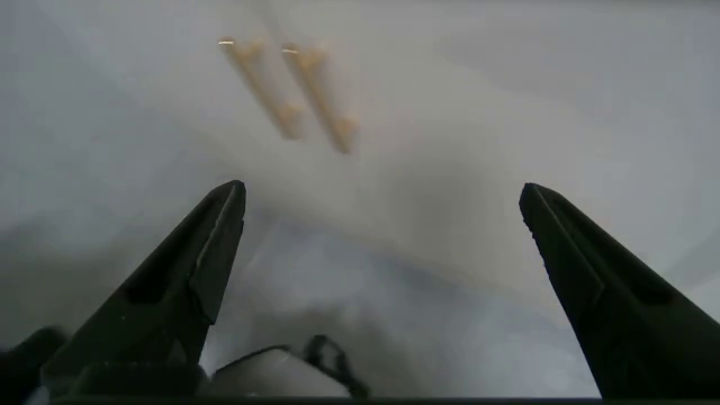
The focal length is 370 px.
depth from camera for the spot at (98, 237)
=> roughly 0.698 m
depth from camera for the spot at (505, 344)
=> roughly 0.772 m
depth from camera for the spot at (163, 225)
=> roughly 0.803 m
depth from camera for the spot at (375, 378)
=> roughly 0.819 m
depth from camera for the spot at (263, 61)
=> roughly 0.429 m
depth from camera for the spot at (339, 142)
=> roughly 0.528 m
